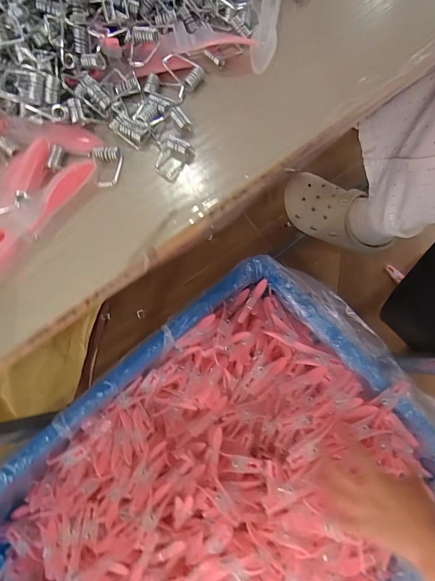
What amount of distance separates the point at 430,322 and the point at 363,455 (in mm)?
206

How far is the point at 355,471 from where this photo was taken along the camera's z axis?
0.431 metres

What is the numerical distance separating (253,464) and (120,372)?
237 mm

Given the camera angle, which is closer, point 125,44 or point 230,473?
point 125,44

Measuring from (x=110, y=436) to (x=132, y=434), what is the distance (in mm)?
32

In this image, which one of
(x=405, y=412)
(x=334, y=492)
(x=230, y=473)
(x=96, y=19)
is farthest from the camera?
(x=230, y=473)

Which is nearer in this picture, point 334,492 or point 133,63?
point 133,63

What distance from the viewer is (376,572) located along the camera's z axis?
1.404 feet

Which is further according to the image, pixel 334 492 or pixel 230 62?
pixel 334 492

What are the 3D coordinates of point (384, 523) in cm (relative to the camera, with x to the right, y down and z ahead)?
(18.0, 24.9, 34.4)

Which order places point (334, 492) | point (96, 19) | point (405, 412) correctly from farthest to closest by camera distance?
point (405, 412) > point (334, 492) > point (96, 19)

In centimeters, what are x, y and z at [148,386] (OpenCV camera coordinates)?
(-10.3, 15.0, 54.4)

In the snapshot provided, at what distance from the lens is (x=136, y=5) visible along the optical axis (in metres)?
0.198

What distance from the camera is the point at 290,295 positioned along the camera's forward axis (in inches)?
19.92

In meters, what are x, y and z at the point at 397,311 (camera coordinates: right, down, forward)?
(0.278, 0.033, 0.489)

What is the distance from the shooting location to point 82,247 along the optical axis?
0.622 feet

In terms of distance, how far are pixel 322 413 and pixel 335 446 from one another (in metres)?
0.048

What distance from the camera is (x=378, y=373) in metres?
0.478

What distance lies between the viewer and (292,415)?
19.93 inches

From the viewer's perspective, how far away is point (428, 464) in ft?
1.501

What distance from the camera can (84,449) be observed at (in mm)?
528

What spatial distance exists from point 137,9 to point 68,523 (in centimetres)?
63.7

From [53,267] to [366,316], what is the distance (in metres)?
0.861
